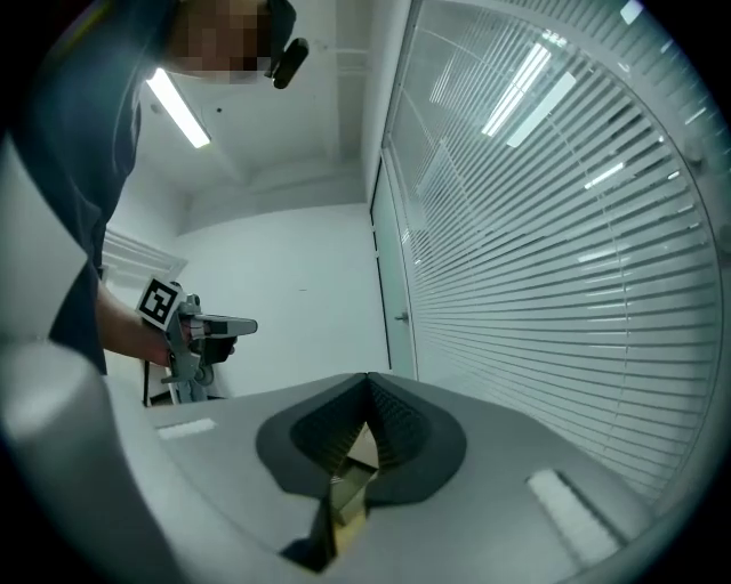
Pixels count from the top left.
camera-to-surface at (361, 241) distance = 2058 millimeters.
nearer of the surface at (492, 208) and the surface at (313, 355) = The surface at (492, 208).
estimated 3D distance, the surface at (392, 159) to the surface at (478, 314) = 1163 millimeters.
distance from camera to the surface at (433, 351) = 777 millimeters.
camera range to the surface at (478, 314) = 485 millimeters.
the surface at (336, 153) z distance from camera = 2117 millimeters.
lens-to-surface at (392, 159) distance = 1053 millimeters.
